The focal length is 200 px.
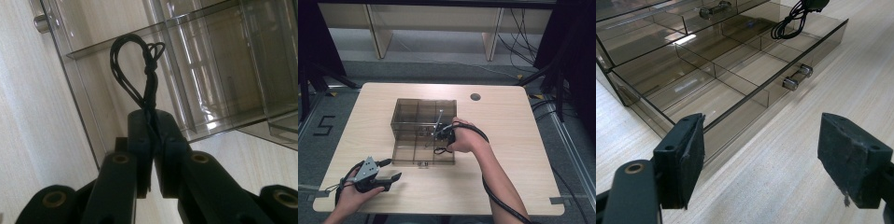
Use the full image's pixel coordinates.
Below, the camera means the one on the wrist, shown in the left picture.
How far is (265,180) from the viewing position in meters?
0.169

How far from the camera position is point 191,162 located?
0.070m

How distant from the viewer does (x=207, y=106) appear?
152 millimetres

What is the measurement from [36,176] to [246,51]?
18.0 centimetres

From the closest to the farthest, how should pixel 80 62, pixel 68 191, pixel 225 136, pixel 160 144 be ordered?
pixel 68 191 < pixel 160 144 < pixel 80 62 < pixel 225 136

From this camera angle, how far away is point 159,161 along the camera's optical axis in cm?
8.0

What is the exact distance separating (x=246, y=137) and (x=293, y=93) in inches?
1.80

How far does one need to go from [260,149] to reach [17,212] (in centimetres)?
19.6

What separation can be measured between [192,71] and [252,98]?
1.91 inches

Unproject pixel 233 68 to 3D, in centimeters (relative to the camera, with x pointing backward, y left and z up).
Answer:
(-15.0, -6.0, 3.1)

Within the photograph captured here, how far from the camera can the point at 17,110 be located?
0.139 meters

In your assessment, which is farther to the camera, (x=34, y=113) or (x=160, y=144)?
(x=34, y=113)

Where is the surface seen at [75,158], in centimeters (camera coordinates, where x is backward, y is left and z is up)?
(-14.9, 5.6, -3.5)

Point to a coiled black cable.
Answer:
[138,74]

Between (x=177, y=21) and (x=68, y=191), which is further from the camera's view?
(x=177, y=21)

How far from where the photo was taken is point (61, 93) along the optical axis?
141mm

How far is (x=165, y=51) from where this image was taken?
143 mm

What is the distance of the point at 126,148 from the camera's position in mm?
78
